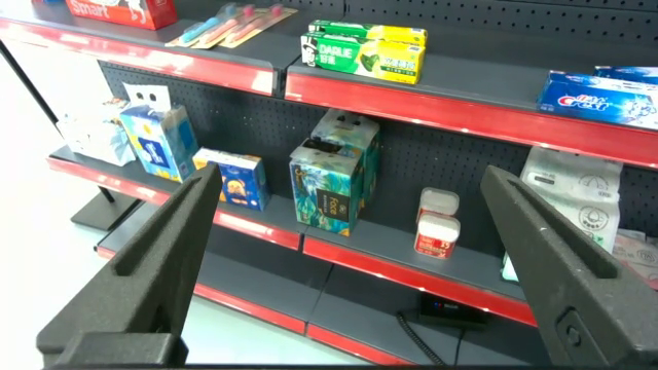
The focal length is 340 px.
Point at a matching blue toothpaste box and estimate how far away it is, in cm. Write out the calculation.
Position in the image: (583, 97)
Opposite edges: (597, 119), (603, 78)
Size in the image = √((603 − 597)² + (119 − 78)²) = 41 px
Physical size ≈ 4.7 cm
Distance from the camera = focal length × physical size / size in the image = 340 × 4.7 / 41 = 39.0 cm
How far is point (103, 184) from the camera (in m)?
0.91
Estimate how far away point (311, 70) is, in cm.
50.1
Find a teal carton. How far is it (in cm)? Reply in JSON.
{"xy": [343, 128], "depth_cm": 73.7}
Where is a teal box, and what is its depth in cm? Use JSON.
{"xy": [325, 163], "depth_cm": 65.3}
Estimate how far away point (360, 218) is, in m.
0.80
